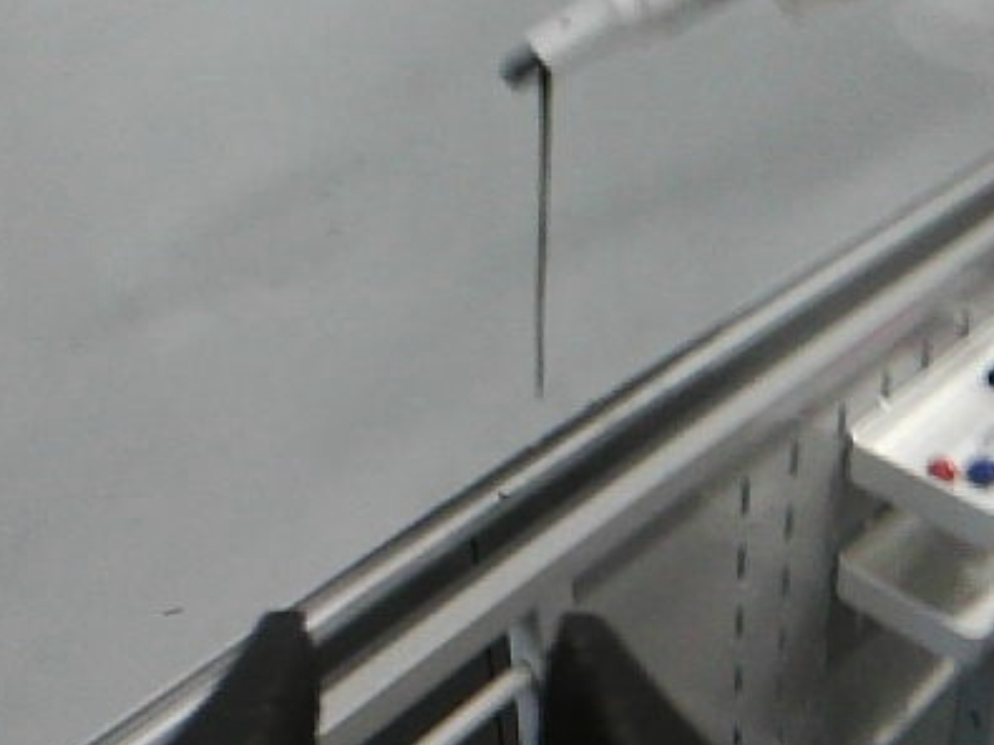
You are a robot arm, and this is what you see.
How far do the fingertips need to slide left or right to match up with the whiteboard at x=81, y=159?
left by 7.8cm
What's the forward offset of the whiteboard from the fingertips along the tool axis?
18.8cm
